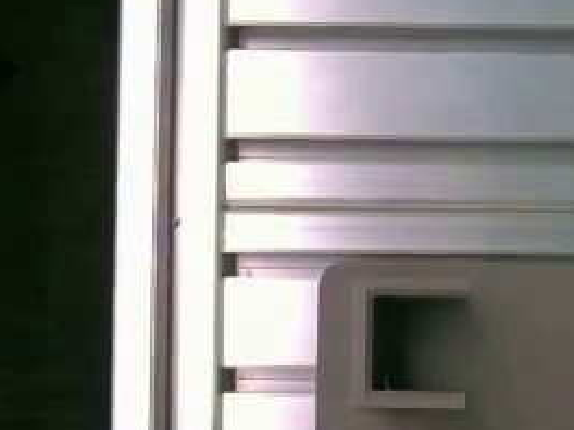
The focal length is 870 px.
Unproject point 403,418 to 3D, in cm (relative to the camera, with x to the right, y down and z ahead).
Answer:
(3.9, 6.8, 28.4)

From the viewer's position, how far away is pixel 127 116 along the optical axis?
0.318m

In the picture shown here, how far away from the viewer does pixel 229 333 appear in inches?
11.95

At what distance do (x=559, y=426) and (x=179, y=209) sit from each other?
0.152 metres

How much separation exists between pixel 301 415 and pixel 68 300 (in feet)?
3.134

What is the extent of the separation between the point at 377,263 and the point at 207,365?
6.9 centimetres

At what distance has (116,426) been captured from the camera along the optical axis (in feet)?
0.988

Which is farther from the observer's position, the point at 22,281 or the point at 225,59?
the point at 22,281

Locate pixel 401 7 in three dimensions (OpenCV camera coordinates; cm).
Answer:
(4.1, -7.3, 31.3)

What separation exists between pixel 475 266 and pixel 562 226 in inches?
1.35

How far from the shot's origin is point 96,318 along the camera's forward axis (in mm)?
1193

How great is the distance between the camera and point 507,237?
295mm

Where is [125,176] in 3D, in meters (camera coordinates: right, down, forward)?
(-0.055, -0.012, 0.315)

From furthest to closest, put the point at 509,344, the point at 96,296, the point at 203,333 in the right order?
the point at 96,296
the point at 203,333
the point at 509,344

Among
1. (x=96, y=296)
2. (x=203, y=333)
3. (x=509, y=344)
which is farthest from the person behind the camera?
(x=96, y=296)

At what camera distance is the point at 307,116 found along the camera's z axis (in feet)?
1.023

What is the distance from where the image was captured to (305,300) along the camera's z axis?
0.989ft

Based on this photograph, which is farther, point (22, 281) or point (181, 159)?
point (22, 281)

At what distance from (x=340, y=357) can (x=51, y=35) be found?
41.96 inches

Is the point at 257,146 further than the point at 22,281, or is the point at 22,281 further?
the point at 22,281

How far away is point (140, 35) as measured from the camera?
1.054 ft

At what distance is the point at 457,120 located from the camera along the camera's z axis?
0.999 ft

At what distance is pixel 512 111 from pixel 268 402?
13.3cm
